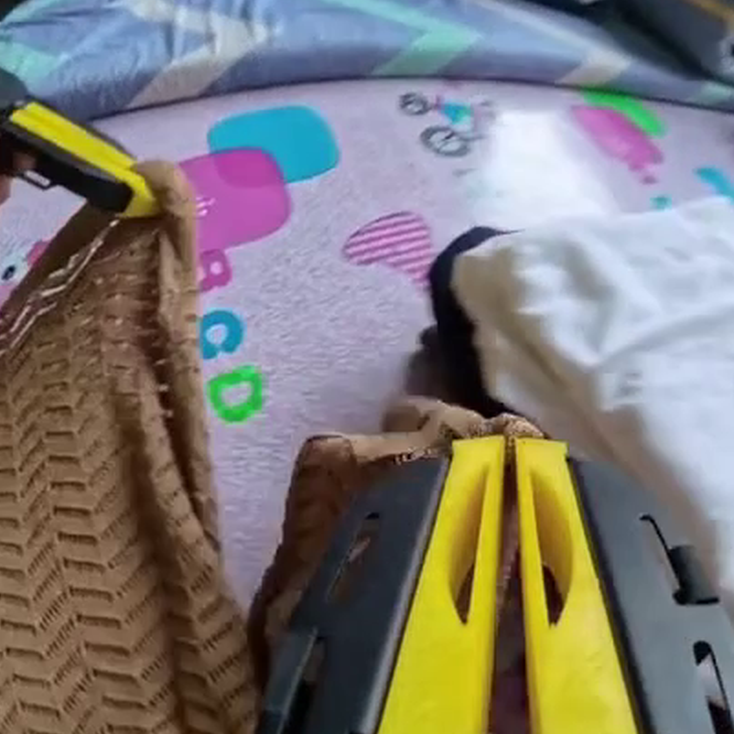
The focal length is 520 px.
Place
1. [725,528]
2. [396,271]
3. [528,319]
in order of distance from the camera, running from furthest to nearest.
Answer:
[396,271]
[528,319]
[725,528]

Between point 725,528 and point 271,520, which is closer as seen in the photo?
point 725,528

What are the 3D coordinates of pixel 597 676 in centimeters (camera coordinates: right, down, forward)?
(3.0, 4.2, 5.7)

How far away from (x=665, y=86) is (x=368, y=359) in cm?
76.3

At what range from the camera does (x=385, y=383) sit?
16.05 inches

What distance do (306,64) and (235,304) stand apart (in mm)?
367

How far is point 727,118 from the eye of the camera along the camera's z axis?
0.796 metres

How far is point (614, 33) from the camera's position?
2.525 feet

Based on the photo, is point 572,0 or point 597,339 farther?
point 572,0

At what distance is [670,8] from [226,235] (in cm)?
86.2

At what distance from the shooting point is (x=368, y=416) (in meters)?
0.392

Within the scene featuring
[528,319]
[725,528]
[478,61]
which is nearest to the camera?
[725,528]

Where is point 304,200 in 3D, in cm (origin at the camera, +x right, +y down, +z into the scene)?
(-6.6, -16.4, 51.1)

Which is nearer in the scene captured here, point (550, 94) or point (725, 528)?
point (725, 528)

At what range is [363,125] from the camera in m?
0.589

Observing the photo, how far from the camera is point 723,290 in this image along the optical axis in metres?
0.302

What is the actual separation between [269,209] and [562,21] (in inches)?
25.80

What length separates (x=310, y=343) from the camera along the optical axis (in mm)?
423

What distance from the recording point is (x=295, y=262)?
0.468 m

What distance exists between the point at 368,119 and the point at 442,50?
0.166m

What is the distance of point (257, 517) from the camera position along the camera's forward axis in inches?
13.62

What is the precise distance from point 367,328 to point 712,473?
0.949 feet

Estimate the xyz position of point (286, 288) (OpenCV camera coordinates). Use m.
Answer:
(-0.071, -0.068, 0.452)
